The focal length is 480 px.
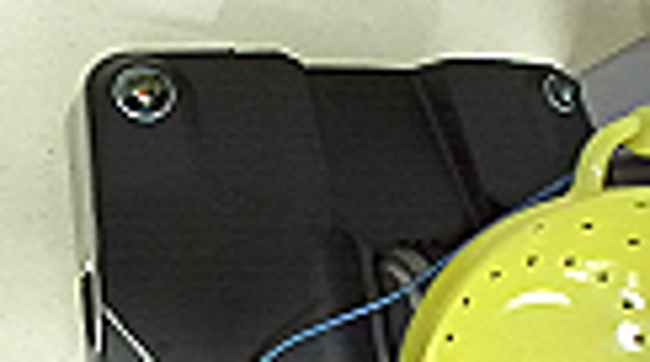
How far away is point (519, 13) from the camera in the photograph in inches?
42.46

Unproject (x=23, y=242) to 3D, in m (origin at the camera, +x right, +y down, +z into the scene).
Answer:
(-0.404, 0.082, 0.637)

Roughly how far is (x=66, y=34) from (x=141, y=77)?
371 mm

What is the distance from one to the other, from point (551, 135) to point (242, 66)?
15.94 inches

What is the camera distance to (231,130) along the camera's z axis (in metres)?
0.473

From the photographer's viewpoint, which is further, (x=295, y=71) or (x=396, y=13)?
(x=396, y=13)

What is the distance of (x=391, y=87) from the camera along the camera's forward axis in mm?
621

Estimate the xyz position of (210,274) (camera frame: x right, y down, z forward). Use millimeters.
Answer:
(-99, 81, 414)

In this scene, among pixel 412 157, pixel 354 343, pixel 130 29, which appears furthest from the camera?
pixel 130 29

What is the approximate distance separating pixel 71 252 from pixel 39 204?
0.080 metres

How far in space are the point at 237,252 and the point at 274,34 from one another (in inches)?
21.52

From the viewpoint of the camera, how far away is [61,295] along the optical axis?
634 millimetres

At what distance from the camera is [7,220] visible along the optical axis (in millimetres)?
638

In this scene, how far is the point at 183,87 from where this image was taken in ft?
1.544

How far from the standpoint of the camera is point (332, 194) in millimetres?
476

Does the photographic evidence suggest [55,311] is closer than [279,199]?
No

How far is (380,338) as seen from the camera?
1.295 feet
